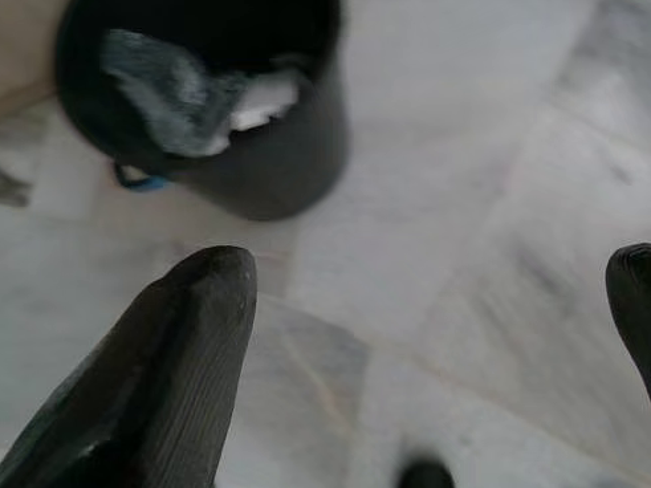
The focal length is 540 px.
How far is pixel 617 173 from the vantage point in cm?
73.5

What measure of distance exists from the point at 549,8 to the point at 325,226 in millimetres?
494

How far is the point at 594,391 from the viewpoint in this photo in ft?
2.21

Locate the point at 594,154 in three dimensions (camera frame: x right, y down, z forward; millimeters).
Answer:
(385, -128, 744)

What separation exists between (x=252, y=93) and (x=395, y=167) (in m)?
0.23

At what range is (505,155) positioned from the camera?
2.475 ft

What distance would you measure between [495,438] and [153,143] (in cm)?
55.1

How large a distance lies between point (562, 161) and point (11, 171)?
0.86m

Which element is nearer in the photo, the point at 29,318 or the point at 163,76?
the point at 163,76

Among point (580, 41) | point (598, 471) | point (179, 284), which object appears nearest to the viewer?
point (179, 284)

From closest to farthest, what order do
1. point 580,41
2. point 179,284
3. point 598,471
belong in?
1. point 179,284
2. point 598,471
3. point 580,41

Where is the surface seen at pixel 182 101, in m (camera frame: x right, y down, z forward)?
(-0.183, -0.182, 0.684)

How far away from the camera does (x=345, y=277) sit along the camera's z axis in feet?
2.44

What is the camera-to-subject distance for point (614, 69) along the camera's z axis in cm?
77.4

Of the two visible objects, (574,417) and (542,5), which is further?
(542,5)

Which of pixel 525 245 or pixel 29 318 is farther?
pixel 29 318

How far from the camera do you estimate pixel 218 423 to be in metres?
0.09

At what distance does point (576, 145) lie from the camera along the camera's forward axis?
749mm

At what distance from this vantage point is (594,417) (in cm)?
66.6

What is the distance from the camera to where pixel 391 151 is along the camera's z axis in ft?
2.54

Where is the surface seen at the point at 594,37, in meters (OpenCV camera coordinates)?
(0.413, -0.317, 0.790)

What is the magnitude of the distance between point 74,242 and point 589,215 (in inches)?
30.52

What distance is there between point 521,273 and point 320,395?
1.037 ft
